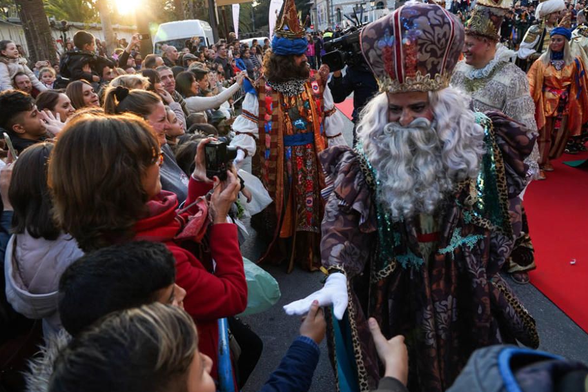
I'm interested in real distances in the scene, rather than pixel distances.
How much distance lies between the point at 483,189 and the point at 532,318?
65cm

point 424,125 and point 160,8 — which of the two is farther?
point 160,8

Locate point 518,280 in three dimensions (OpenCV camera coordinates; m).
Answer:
(1.73, 0.65, 3.29)

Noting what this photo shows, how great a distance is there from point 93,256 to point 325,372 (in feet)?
6.15

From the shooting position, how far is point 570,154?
236 inches

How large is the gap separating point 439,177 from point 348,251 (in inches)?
18.7

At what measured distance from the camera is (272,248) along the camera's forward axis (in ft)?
12.7

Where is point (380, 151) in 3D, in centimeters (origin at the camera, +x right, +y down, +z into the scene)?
(36, -18, 177)

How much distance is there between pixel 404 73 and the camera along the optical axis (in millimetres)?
1689

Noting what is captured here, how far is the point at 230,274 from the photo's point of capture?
1.48 meters

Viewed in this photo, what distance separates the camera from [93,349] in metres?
0.78

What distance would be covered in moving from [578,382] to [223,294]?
42.6 inches

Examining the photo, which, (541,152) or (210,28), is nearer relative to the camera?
(541,152)

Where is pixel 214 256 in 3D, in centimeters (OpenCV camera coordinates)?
(-28, 22, 151)

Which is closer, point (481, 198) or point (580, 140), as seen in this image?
point (481, 198)

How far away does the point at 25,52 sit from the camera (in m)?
14.0

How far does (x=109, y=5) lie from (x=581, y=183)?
13962 mm

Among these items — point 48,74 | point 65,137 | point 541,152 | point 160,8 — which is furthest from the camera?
point 160,8

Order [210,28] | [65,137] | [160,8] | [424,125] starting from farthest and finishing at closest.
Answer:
[160,8], [210,28], [424,125], [65,137]

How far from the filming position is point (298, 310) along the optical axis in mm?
1480

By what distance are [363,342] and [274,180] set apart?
2037mm

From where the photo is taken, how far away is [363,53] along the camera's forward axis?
185cm

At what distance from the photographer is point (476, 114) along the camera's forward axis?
1.86 metres
